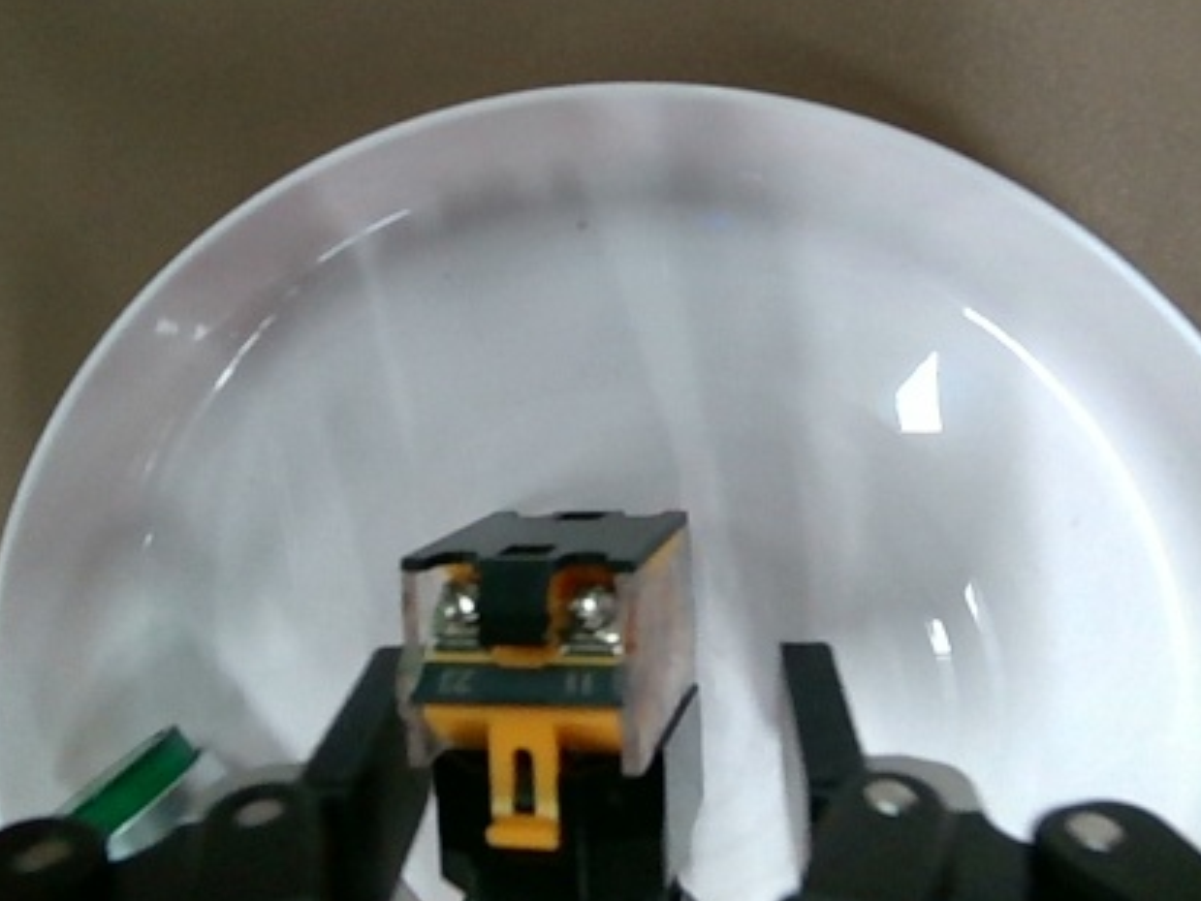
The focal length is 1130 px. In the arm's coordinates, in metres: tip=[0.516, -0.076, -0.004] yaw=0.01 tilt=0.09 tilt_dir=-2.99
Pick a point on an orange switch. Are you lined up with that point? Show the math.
Orange switch: at (551, 678)
Going straight down, the gripper lands at: (601, 699)
Offset right in the picture ≈ -0.001 m
Offset up in the picture ≈ 0.019 m
Picture right, in the arm's axes = (cos(yaw), sin(yaw)) = (cos(0.01), sin(0.01)) = (1.000, 0.010)
Picture up, in the arm's axes = (-sin(yaw), cos(yaw)) = (-0.010, 1.000)
Move = offset right · picture right + offset up · picture up = -0.001 · (1.000, 0.010) + 0.019 · (-0.010, 1.000) = (-0.001, 0.019) m
Target = tip + move = (0.516, -0.076) + (-0.001, 0.019) = (0.515, -0.057) m
Distance to move = √((-0.001)² + 0.019²) = 0.019 m
Lined up (within 0.02 m)? 0.019 < 0.02, so yes
